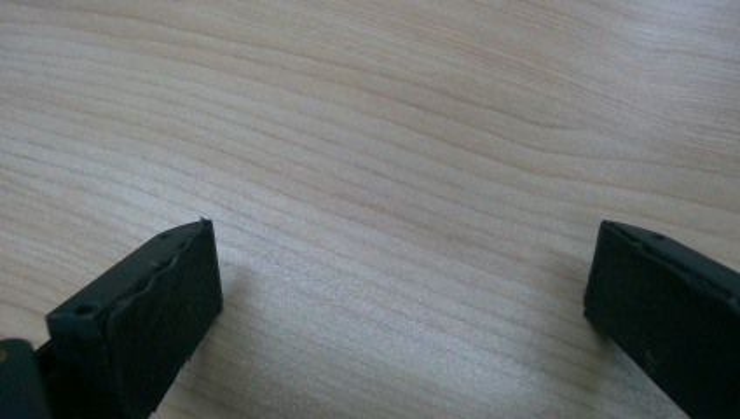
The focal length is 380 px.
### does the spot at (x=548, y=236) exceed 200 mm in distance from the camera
No

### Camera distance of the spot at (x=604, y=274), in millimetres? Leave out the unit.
79

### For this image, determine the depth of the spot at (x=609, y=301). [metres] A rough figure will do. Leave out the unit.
0.08

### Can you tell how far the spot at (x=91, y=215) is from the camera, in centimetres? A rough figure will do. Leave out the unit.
11

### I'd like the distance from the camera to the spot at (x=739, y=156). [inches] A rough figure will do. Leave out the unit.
5

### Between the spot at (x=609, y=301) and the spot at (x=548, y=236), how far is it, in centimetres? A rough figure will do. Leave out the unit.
3

